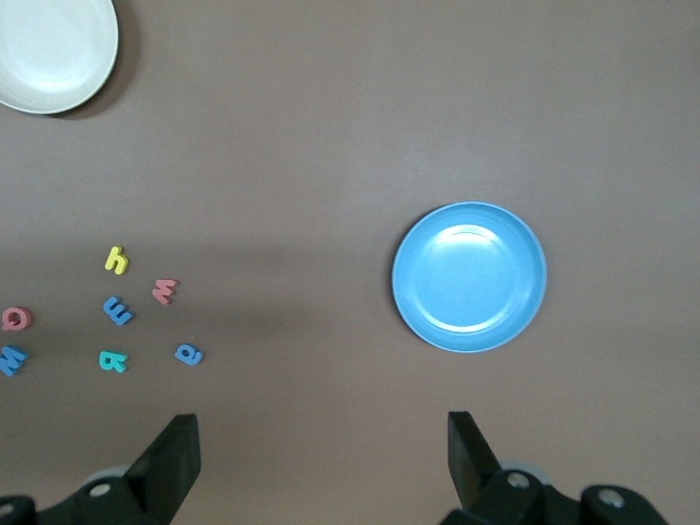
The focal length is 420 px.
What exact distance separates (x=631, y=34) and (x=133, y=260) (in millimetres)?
709

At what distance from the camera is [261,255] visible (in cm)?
56.6

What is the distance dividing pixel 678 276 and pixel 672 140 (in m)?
0.180

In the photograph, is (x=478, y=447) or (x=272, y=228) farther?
(x=272, y=228)

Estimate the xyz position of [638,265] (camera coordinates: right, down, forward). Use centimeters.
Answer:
(38.5, 0.1, 56.5)

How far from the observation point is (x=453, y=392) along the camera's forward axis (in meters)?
0.587

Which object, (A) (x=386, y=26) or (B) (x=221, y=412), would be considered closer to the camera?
(A) (x=386, y=26)

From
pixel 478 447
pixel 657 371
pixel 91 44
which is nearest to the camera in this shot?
pixel 478 447

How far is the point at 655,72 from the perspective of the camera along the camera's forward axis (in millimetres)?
535

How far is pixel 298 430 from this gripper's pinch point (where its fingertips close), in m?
0.469

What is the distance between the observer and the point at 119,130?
21.57 inches

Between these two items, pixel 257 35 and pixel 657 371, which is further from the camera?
pixel 657 371

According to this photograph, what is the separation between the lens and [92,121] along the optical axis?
0.547 m

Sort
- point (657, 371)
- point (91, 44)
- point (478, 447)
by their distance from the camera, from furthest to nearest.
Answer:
point (657, 371)
point (91, 44)
point (478, 447)

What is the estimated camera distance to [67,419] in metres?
0.595

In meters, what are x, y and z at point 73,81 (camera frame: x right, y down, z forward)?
(-0.355, -0.233, 0.535)

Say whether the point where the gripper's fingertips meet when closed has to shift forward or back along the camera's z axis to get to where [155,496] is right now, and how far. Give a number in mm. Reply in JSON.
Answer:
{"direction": "back", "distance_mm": 48}

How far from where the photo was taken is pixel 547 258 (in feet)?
1.853

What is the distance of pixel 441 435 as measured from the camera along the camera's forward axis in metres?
0.594

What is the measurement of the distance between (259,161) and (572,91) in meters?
0.413

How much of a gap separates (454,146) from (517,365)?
31.1 cm

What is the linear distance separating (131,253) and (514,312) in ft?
1.701

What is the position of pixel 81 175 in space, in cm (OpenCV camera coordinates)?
(-35.9, -11.8, 55.5)

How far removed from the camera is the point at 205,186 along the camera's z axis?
0.556m

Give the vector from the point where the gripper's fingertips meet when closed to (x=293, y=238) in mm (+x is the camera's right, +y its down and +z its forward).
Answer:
(-67, -93, 400)

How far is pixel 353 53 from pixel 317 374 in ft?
1.400

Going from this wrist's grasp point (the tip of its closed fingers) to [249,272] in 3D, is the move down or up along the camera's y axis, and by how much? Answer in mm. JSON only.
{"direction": "up", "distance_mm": 48}
